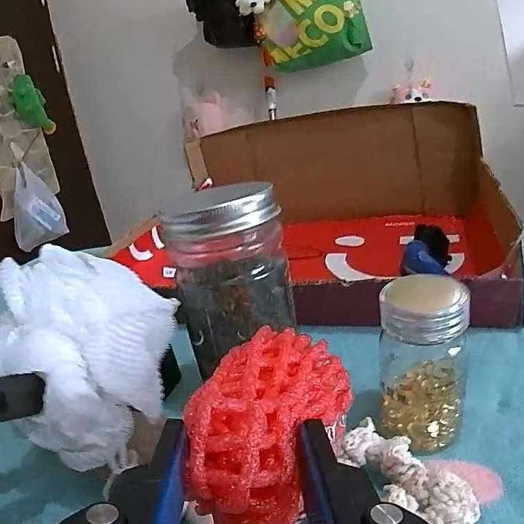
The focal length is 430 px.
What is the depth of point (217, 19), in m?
1.11
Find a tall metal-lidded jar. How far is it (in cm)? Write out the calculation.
Location: (233, 283)
Endpoints: (177, 290), (286, 262)
Apparent size = √((286 − 177)² + (290 − 262)²) = 113 px
Actual size ≈ 5.4 cm
Depth = focal length × actual size / apparent size = 430 × 5.4 / 113 = 20.5 cm
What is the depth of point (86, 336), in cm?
17.2
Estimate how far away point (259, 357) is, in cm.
13.4
